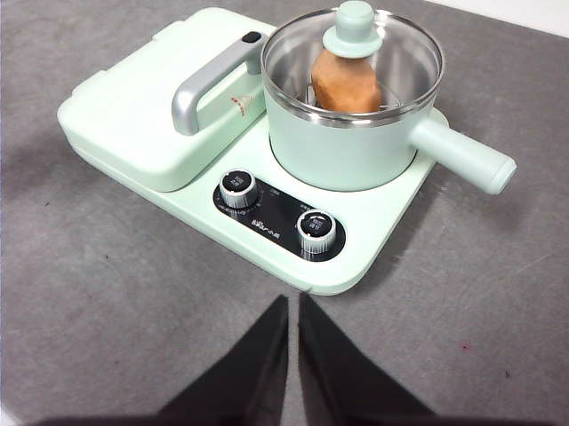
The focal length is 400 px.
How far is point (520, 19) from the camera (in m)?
0.629
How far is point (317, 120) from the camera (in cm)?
31.3
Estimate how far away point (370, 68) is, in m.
0.339
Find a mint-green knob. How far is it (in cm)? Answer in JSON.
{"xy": [354, 37], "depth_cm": 31.3}
